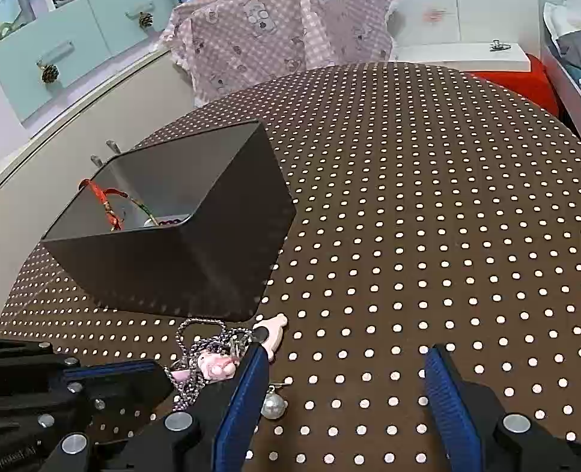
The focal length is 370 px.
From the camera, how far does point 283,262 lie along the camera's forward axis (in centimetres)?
21.6

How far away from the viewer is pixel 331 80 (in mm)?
422

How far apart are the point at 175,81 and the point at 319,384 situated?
117.0cm

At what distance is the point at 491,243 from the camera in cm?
17.5

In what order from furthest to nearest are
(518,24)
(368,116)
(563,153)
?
(518,24) > (368,116) > (563,153)

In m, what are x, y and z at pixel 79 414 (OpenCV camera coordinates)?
(-0.089, 0.069, 0.120)

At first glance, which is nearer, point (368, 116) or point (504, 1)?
point (368, 116)

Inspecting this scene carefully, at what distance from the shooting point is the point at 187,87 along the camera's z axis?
44.96 inches

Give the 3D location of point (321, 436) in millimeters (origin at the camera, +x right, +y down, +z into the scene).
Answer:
(11, 81, 134)

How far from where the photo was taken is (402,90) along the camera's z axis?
345 millimetres

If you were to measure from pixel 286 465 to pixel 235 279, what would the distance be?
92mm

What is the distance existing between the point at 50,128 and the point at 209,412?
0.931m

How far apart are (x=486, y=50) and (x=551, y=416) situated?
156.0 centimetres

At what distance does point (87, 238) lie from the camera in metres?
0.182

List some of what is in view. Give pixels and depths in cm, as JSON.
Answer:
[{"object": "box", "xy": [178, 227], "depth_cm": 15.2}, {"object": "pink-covered chair", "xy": [280, 24], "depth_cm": 94.9}]

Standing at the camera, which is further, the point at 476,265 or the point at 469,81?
the point at 469,81

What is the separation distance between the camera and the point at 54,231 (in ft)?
0.725

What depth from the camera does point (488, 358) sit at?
0.132 m
